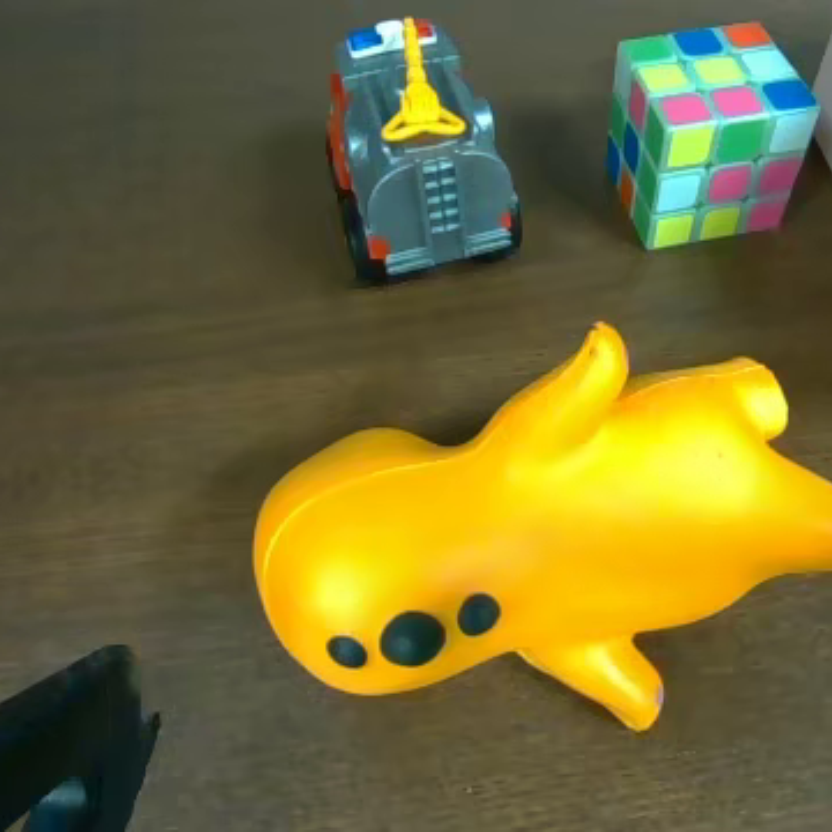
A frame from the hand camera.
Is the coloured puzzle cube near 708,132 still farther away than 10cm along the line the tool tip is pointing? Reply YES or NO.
YES.
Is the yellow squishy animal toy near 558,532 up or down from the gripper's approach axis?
Down.
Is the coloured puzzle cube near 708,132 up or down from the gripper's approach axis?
Up.
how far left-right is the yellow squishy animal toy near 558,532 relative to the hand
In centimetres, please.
1.0cm to the right.
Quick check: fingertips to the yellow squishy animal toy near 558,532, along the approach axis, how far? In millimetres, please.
66mm.
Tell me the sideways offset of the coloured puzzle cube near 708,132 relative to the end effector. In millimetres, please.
65mm to the right.
